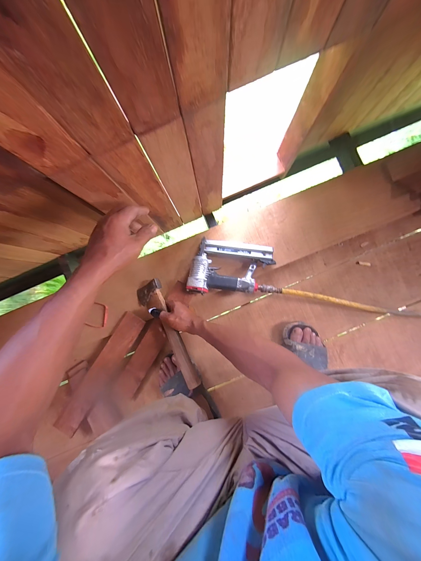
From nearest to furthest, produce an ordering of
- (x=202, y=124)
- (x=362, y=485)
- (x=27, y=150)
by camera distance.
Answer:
1. (x=362, y=485)
2. (x=27, y=150)
3. (x=202, y=124)

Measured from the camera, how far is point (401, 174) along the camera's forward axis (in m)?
0.558

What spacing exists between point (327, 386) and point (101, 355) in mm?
584

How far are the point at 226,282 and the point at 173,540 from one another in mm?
448

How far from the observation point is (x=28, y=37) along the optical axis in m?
0.151

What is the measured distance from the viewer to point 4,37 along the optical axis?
0.147 metres

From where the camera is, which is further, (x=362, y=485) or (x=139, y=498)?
(x=139, y=498)

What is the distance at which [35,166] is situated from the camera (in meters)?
0.250

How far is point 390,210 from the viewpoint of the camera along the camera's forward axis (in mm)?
585

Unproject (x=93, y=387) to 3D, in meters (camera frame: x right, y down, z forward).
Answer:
(-0.339, 0.310, 0.579)

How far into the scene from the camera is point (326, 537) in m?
0.164

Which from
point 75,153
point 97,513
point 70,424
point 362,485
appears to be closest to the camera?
point 362,485

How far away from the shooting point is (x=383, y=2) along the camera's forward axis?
228 mm

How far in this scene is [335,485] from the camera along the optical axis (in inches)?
7.40

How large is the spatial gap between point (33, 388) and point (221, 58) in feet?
1.386

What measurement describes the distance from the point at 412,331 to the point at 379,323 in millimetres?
95

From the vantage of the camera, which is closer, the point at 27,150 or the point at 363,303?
the point at 27,150

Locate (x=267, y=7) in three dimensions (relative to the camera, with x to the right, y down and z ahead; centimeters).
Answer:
(5.4, -25.9, 19.0)

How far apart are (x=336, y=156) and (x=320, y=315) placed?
21.10 inches

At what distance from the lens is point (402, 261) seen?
593mm

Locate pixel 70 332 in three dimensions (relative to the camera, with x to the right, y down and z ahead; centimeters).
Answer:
(-18.8, 7.0, 26.8)

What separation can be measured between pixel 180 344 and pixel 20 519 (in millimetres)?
387

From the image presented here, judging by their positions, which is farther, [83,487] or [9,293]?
[9,293]
